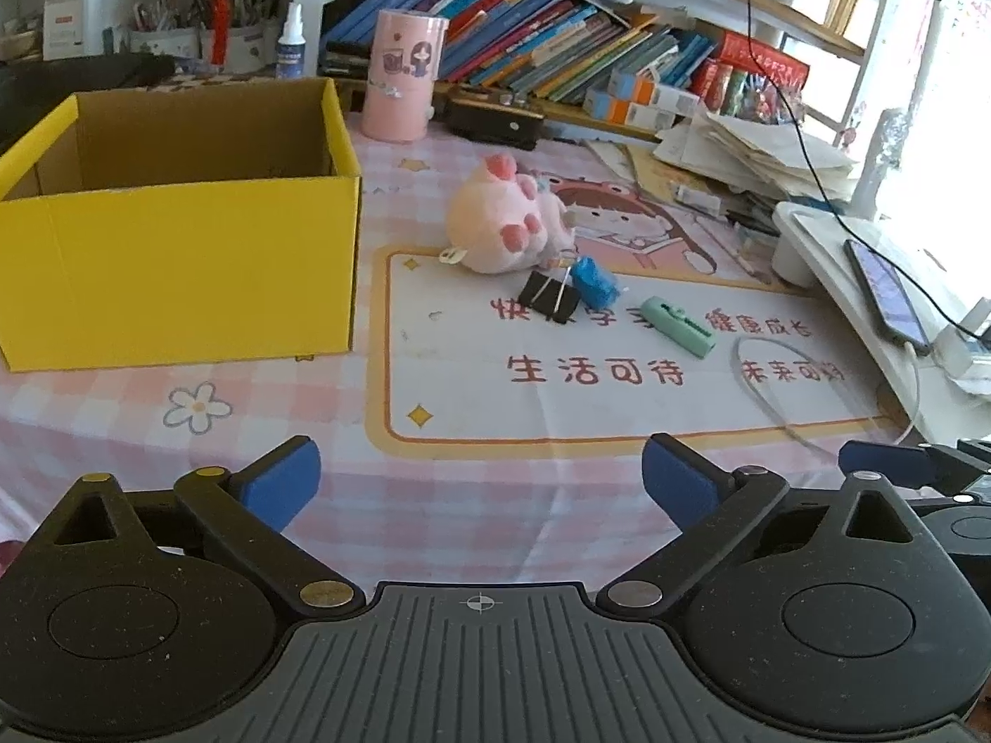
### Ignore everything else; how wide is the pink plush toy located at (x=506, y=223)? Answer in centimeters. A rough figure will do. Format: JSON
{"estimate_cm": 9}

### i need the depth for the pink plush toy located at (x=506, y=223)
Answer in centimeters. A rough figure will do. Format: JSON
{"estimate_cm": 38}

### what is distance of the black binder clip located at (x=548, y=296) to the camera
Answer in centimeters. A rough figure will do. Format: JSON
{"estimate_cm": 39}

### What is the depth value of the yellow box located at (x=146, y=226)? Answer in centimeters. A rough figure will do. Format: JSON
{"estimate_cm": 22}

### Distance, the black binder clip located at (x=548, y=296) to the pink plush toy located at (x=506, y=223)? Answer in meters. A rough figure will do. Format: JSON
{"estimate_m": 0.06}

